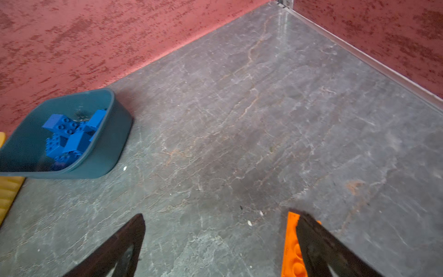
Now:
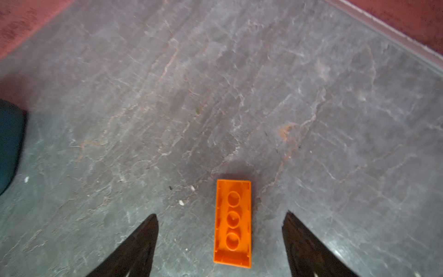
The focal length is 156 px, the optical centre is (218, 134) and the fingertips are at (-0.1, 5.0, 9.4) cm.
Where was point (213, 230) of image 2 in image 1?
[277, 256]
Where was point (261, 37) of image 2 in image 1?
[333, 102]
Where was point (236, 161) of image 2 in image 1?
[303, 200]
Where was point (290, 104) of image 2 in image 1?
[360, 163]
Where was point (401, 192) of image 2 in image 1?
out of view
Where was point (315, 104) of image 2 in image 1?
[386, 169]
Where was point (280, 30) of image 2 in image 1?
[351, 99]
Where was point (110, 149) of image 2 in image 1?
[193, 162]
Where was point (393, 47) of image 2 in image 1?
out of view
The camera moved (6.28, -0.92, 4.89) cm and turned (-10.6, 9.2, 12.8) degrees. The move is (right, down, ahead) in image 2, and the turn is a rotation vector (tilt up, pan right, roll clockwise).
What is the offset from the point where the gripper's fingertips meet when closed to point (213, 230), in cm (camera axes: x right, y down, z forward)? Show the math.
Same point in image 1: (277, 256)
Lens distortion: small
Without the rotation = (277, 256) rotated by (10.6, -9.2, -12.8) degrees = (264, 200)
Disparity in x = 264 - 213 = 51 px
Pixels from centre = 264 - 218 = 46 px
Depth = (focal length · move right - pixels from centre · move ahead) / disparity = (156 · 6.28 - 46 · 4.89) / 51 = (979.68 - 224.94) / 51 = 754.74 / 51 = 14.8 cm
Right of the camera ≈ -0.5 cm
Down from the camera ≈ 8.5 cm
Offset = (right, down, depth) - fingertips = (-0.5, 8.5, 14.8) - (-0.1, 5.0, 9.4) = (-0.4, 3.5, 5.4) cm
Would closing now pinch that exact spot? no
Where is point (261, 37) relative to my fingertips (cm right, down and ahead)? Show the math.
Same point in image 1: (333, 102)
Lens distortion: small
Without the rotation = (333, 102) rotated by (10.6, -9.2, -12.8) degrees = (292, 53)
Disparity in x = 292 - 261 = 31 px
Pixels from centre = 292 - 218 = 74 px
Depth = (focal length · move right - pixels from centre · move ahead) / disparity = (156 · 6.28 - 74 · 4.89) / 31 = (979.68 - 361.86) / 31 = 617.82 / 31 = 19.9 cm
Right of the camera ≈ 5.5 cm
Down from the camera ≈ -11.5 cm
Offset = (right, down, depth) - fingertips = (5.5, -11.5, 19.9) - (-0.1, 5.0, 9.4) = (5.6, -16.5, 10.5) cm
Would closing now pinch that exact spot? no
